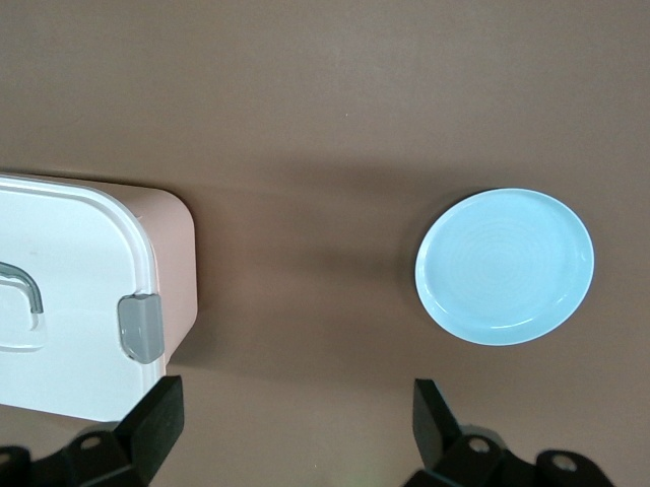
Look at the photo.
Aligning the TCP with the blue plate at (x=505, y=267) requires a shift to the right.
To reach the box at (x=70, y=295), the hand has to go left.
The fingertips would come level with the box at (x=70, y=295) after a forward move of one hundred eighty-eight millimetres.
